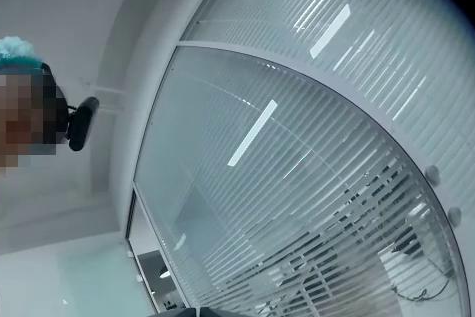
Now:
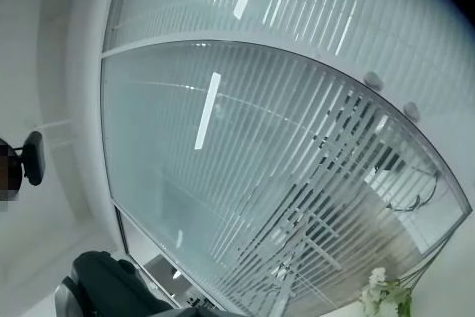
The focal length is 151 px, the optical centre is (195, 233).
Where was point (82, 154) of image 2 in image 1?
[122, 128]
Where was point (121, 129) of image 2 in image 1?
[170, 120]
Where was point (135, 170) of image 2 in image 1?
[168, 164]
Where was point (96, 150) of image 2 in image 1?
[137, 130]
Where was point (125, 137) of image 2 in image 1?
[171, 129]
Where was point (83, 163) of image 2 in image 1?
[119, 137]
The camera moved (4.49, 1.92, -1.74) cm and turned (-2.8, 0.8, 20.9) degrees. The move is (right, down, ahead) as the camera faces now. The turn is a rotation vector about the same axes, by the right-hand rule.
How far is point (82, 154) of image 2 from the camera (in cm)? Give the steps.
In image 1: (122, 128)
Lens distortion: too large to triangulate
Depth by eye: about 122.8 cm
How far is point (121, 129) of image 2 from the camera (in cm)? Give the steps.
In image 1: (170, 120)
Lens distortion: too large to triangulate
Depth by eye: about 67.8 cm
